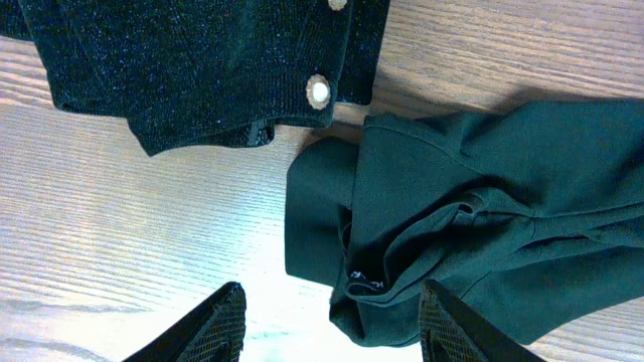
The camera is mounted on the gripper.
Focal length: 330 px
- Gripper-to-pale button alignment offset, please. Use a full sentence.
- To center the pale button on the tool axis, the gripper moves 0.3 cm to the left and 2.9 cm up.
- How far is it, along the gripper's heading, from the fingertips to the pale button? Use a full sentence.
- Measured along the approach axis, the fingertips are short of the pale button by 15.7 cm.
